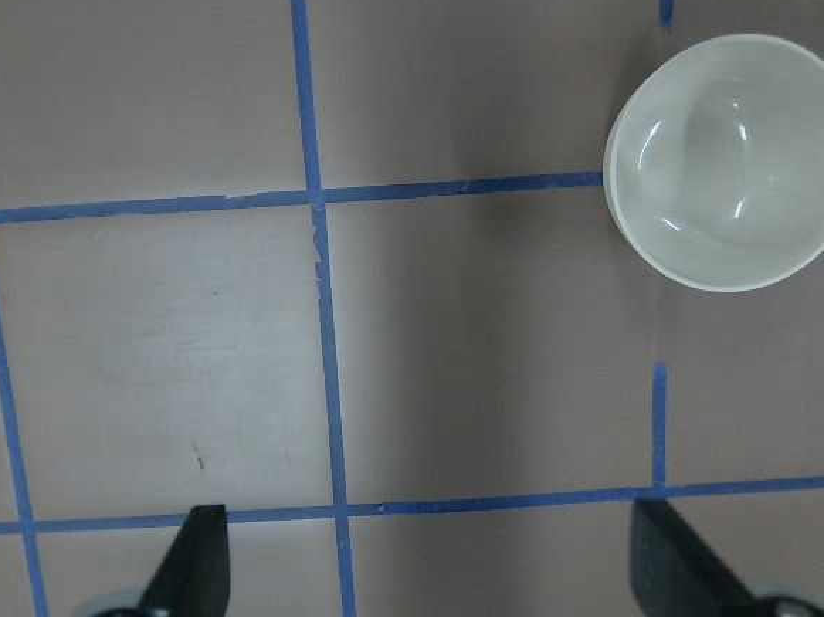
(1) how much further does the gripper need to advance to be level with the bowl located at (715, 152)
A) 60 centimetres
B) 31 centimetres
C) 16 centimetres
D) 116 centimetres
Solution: B
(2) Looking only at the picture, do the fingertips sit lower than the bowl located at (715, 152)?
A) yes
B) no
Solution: A
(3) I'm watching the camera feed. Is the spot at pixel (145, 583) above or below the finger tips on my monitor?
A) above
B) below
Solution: B
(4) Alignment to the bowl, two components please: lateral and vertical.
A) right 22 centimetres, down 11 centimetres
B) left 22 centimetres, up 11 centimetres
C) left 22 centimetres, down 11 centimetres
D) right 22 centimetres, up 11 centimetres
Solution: D
